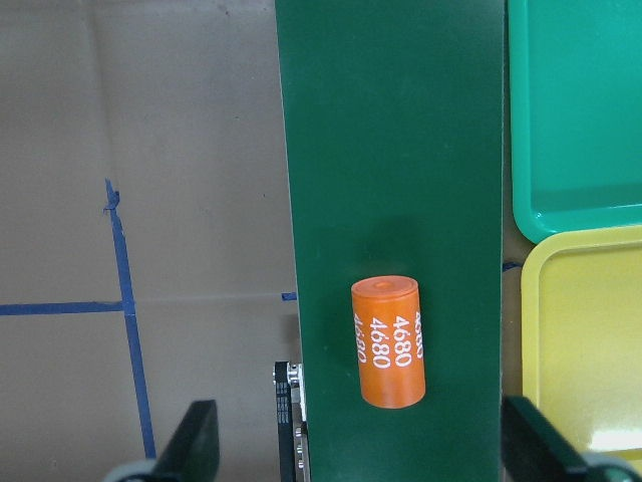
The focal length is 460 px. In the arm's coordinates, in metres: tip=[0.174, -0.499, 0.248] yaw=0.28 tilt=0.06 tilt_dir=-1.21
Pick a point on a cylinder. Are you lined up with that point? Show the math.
Cylinder: at (384, 300)
Spot straight below the gripper: (339, 284)
Offset right in the image ≈ 0.028 m
Offset up in the image ≈ -0.002 m
Image right, in the arm's axes = (cos(yaw), sin(yaw)) = (cos(0.28), sin(0.28)) = (0.961, 0.276)
Image up, in the arm's axes = (-sin(yaw), cos(yaw)) = (-0.276, 0.961)
Move = offset right × image right + offset up × image up = 0.028 × (0.961, 0.276) + (-0.002) × (-0.276, 0.961) = (0.027, 0.006) m
New position = tip + move = (0.174, -0.499) + (0.027, 0.006) = (0.201, -0.493) m
Distance to move = √(0.027² + 0.006²) = 0.028 m
Lined up (within 0.02 m)? 0.028 ≥ 0.02, so no
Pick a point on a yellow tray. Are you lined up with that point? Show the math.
Yellow tray: at (583, 275)
Spot straight below the gripper: (339, 284)
Offset right in the image ≈ 0.215 m
Offset up in the image ≈ -0.013 m
Image right, in the arm's axes = (cos(yaw), sin(yaw)) = (cos(0.28), sin(0.28)) = (0.961, 0.276)
Image up, in the arm's axes = (-sin(yaw), cos(yaw)) = (-0.276, 0.961)
Move = offset right × image right + offset up × image up = 0.215 × (0.961, 0.276) + (-0.013) × (-0.276, 0.961) = (0.210, 0.047) m
New position = tip + move = (0.174, -0.499) + (0.210, 0.047) = (0.384, -0.452) m
Distance to move = √(0.210² + 0.047²) = 0.215 m
Lined up (within 0.02 m)? 0.215 ≥ 0.02, so no
